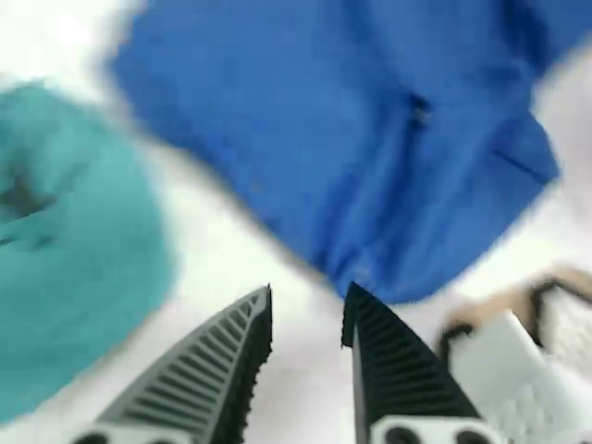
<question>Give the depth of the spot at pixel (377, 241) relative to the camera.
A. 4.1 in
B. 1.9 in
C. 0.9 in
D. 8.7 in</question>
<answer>D</answer>
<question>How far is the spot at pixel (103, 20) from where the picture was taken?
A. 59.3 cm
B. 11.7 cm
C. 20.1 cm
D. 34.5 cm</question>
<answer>C</answer>
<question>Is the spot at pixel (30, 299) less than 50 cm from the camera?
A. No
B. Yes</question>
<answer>B</answer>
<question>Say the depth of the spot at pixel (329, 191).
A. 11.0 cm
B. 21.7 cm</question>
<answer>B</answer>
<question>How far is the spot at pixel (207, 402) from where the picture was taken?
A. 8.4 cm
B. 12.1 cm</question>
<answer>A</answer>
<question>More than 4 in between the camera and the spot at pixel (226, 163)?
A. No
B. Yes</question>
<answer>B</answer>
